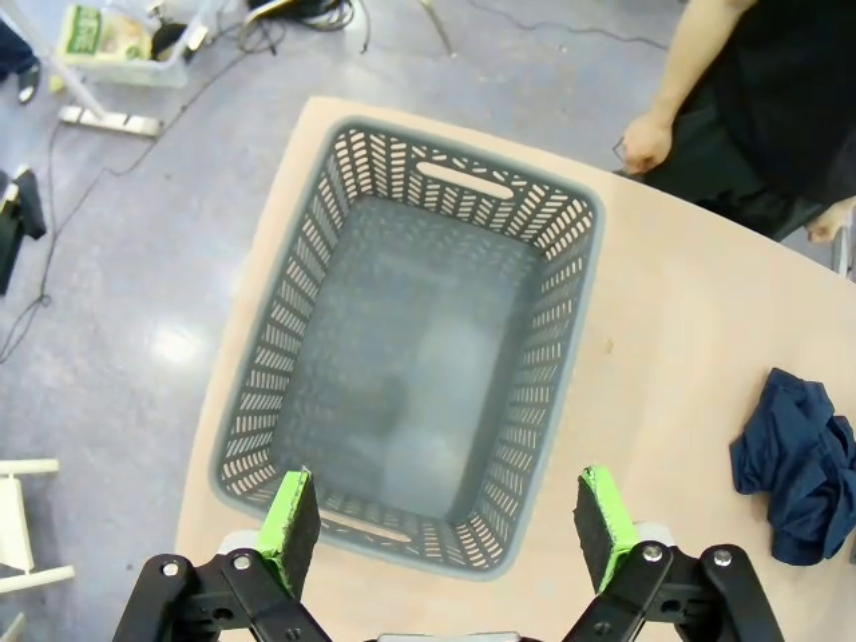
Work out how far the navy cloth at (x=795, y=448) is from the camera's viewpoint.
That's 0.392 meters.

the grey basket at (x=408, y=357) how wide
0.224 meters, roughly.

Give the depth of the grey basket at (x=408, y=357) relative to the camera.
0.451 meters from the camera.

